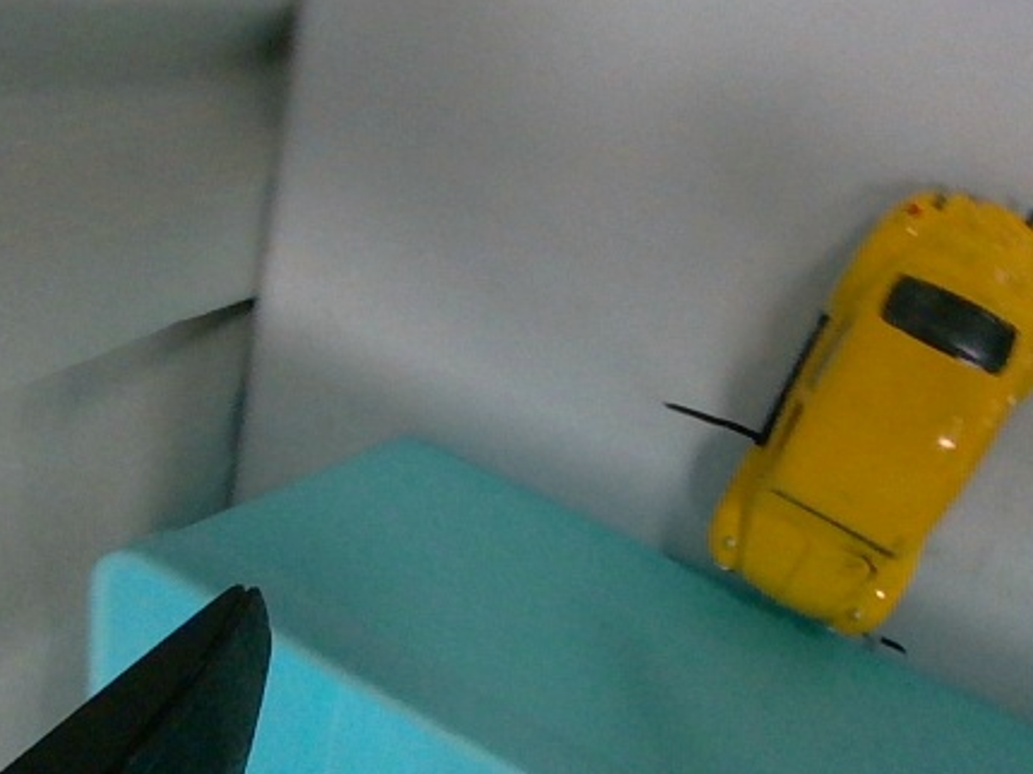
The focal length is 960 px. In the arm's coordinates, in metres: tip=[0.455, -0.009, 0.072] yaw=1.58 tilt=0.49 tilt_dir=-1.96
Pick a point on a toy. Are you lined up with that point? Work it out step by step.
Toy: at (890, 414)
Where the gripper would land: (830, 343)
Error right in the image ~ 0.014 m
Error up in the image ~ -0.011 m
Image right, in the arm's axes = (cos(yaw), sin(yaw)) = (cos(1.58), sin(1.58)) = (-0.009, 1.000)
Image up, in the arm's axes = (-sin(yaw), cos(yaw)) = (-1.000, -0.009)
Move = error right * image right + error up * image up = 0.014 * (-0.009, 1.000) + (-0.011) * (-1.000, -0.009) = (0.011, 0.014) m
Goal = tip + move = (0.455, -0.009) + (0.011, 0.014) = (0.466, 0.005) m
Length of the move = sqrt(0.011**2 + 0.014**2) = 0.018 m
Lined up (within 0.02 m)? 0.018 < 0.02, so yes
